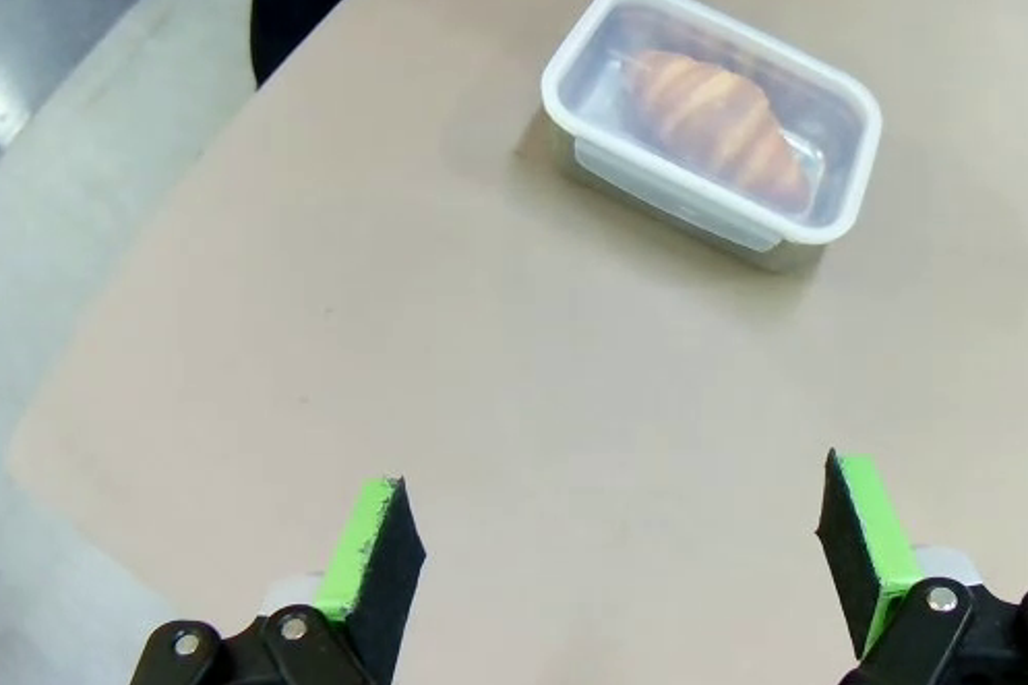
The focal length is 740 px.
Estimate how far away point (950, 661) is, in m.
0.09
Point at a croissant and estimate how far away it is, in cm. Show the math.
Location: (718, 123)
Opposite edges: (627, 80), (799, 161)
Apparent size = sqrt((799 - 627)^2 + (161 - 80)^2) = 190 px
Physical size: about 12.3 cm
Distance from the camera = focal length * physical size / apparent size = 740 * 12.3 / 190 = 47.9 cm
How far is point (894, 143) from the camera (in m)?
0.51
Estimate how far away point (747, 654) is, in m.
0.35
